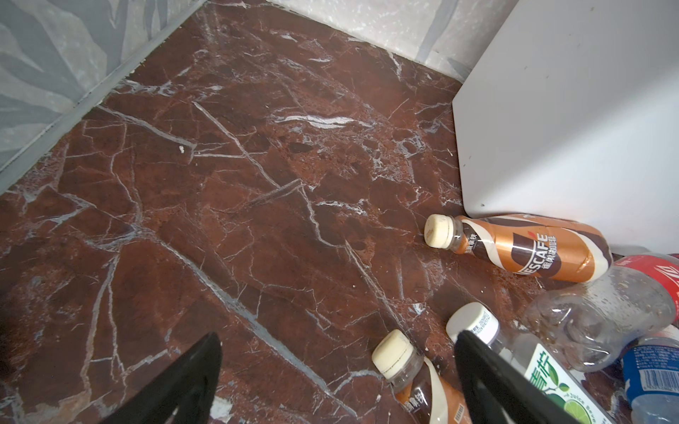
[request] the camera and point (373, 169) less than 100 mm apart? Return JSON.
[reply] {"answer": false}
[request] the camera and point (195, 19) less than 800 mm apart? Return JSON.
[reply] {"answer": true}
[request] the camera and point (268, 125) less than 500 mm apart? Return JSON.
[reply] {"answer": true}
